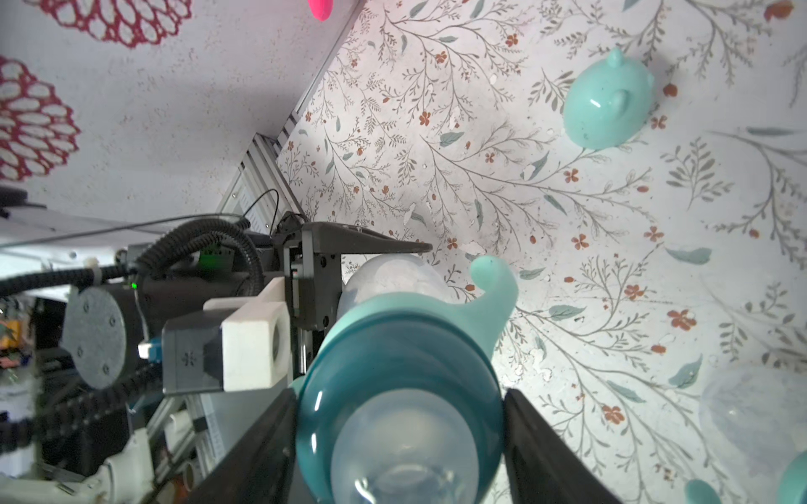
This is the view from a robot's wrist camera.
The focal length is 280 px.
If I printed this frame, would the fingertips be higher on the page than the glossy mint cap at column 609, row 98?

No.

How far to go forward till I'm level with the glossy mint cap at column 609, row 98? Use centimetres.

19.5 centimetres forward.

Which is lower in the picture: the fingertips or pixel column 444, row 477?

Pixel column 444, row 477 is lower in the picture.

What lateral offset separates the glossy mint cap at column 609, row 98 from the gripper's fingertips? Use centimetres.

That's 16.9 centimetres right.

